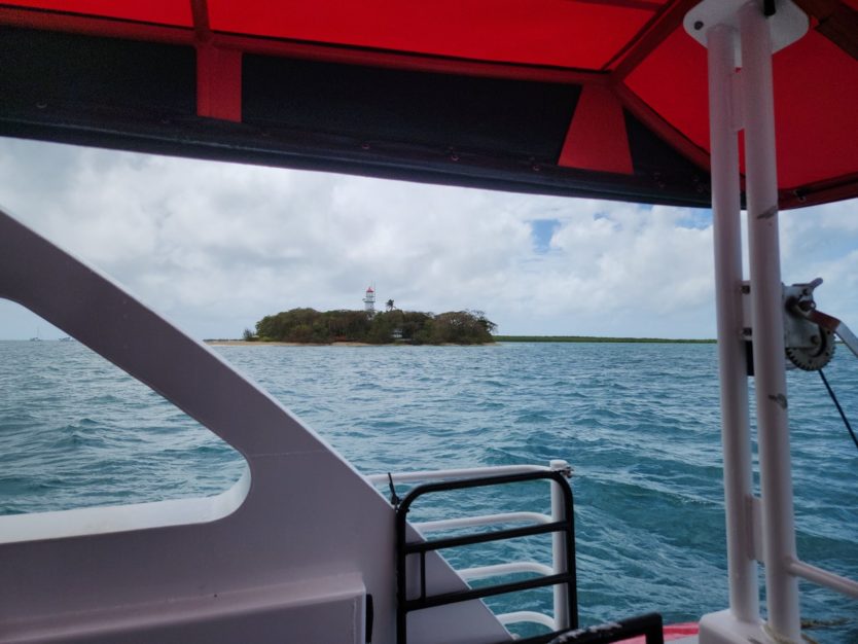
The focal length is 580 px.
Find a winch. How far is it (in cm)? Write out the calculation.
Position in the image: (806, 328)
Opposite edges: (745, 282), (857, 356)
Span in pixels = √((857 − 745)² + (356 − 282)²) = 134 px
Real span ≈ 34.3 cm
Depth = focal length × real span / span in pixels = 580 × 34.3 / 134 = 148.5 cm
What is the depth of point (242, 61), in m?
1.626
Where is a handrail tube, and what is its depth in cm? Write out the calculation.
Position in the image: (459, 473)
Opposite edges: (368, 479), (549, 467)
Span in pixels = √((549 − 368)² + (479 − 467)²) = 181 px
Real span ≈ 59.5 cm
Depth = focal length × real span / span in pixels = 580 × 59.5 / 181 = 190.7 cm
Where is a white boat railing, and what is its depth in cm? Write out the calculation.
Position in the image: (499, 520)
Opposite edges: (427, 470), (569, 620)
Span in pixels = √((569 − 427)² + (620 − 470)²) = 207 px
Real span ≈ 67.9 cm
Depth = focal length × real span / span in pixels = 580 × 67.9 / 207 = 190.3 cm
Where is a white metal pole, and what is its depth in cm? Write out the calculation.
Position in the image: (731, 325)
Opposite edges: (719, 25), (748, 621)
Span in pixels = √((748 − 719)² + (621 − 25)²) = 597 px
Real span ≈ 159.5 cm
Depth = focal length × real span / span in pixels = 580 × 159.5 / 597 = 155.0 cm
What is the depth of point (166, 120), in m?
1.576
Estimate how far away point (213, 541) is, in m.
1.451
